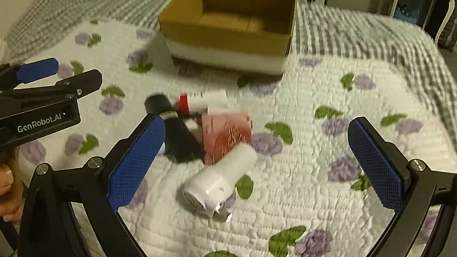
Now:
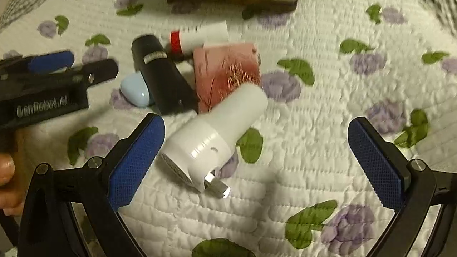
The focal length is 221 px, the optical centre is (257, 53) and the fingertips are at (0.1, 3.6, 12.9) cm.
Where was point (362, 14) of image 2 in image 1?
[337, 83]
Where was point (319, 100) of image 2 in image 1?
[295, 155]
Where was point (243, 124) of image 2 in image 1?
[240, 172]
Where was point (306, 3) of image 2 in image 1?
[290, 74]
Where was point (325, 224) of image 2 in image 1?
[297, 242]
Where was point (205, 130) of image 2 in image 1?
[214, 175]
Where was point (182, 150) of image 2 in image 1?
[200, 189]
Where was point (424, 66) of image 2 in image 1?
[381, 128]
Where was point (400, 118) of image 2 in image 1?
[356, 169]
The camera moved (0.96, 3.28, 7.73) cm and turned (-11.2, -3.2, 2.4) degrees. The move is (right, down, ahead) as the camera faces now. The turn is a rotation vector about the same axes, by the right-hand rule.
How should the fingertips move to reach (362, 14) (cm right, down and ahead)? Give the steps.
Match in image 1: (337, 83)
Lens distortion: too large to triangulate
Depth by eye ~ 31.1 cm
Right of the camera ~ 16.4 cm
Down from the camera ~ -6.0 cm
From the fingertips = (right, down, depth) - fingertips = (16.4, -6.0, 31.1) - (0.1, 3.6, 12.9) = (16.3, -9.6, 18.2) cm
Between the fingers? no
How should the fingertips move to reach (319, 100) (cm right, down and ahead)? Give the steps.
Match in image 1: (295, 155)
Lens distortion: too large to triangulate
Depth by eye ~ 21.6 cm
Right of the camera ~ 6.4 cm
Down from the camera ~ 4.8 cm
From the fingertips = (right, down, depth) - fingertips = (6.4, 4.8, 21.6) - (0.1, 3.6, 12.9) = (6.3, 1.2, 8.7) cm
Between the fingers? no
